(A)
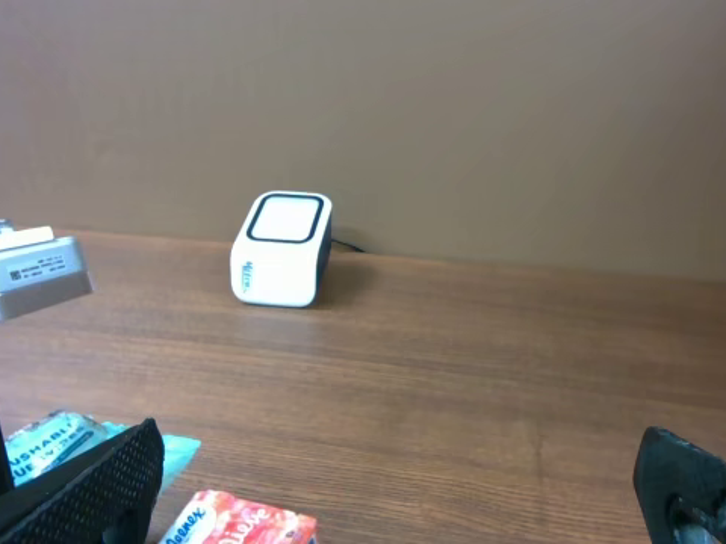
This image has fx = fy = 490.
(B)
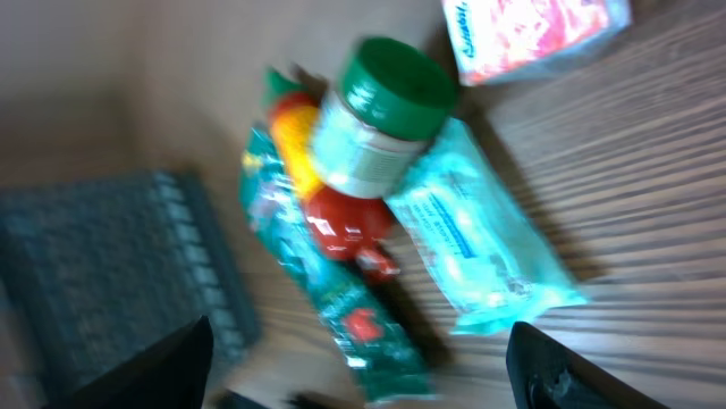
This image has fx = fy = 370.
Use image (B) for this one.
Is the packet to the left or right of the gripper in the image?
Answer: Right
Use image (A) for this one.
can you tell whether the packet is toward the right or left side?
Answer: Left
